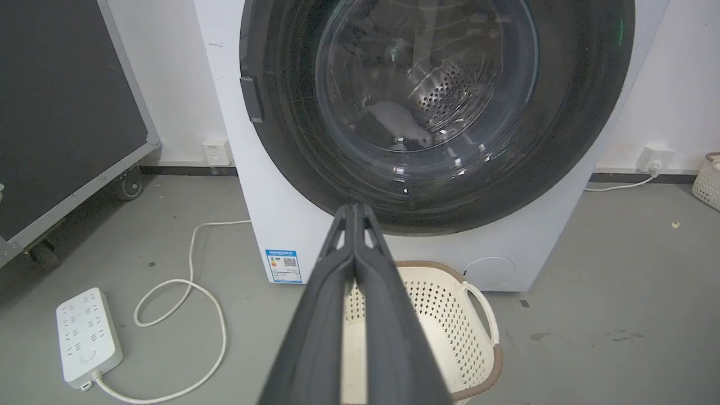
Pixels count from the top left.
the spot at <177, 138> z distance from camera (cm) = 108.6
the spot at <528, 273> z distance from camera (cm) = 59.2
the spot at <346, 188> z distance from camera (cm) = 46.3
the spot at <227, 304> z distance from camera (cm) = 65.3
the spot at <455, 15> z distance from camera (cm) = 36.3
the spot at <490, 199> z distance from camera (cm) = 44.2
